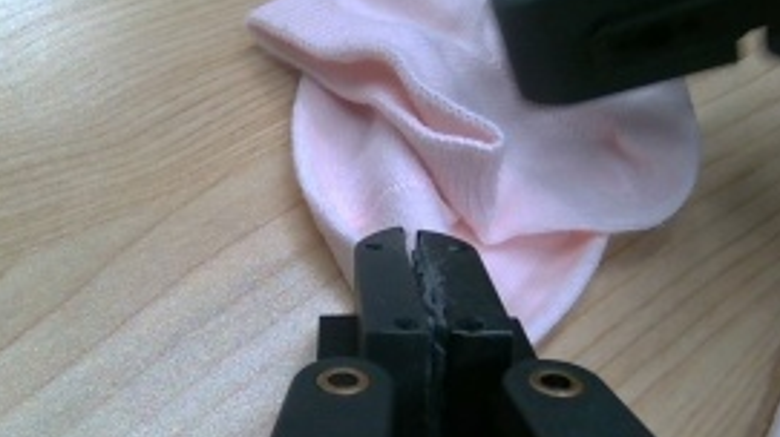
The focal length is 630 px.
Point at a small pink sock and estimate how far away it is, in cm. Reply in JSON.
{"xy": [427, 150], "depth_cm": 10.9}
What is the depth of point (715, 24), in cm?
10.4
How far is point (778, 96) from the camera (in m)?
0.185
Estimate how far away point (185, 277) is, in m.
0.108
